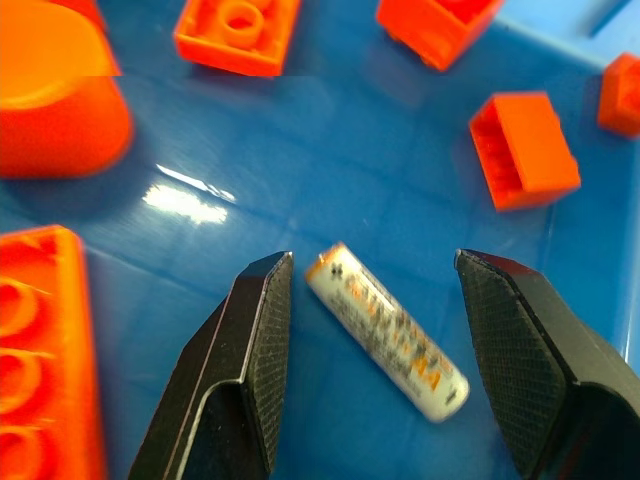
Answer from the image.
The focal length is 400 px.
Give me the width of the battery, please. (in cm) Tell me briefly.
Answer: The width across the battery works out to 1.4 centimeters.
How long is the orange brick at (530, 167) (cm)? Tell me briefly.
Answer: The longest measurement of the orange brick at (530, 167) is around 3.7 centimeters.
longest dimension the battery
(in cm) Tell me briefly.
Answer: Taking its longest dimension, the battery measures about 5.1 centimeters.
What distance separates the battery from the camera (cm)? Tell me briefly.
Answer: The z-distance from the camera to the battery is 9.9 centimeters.
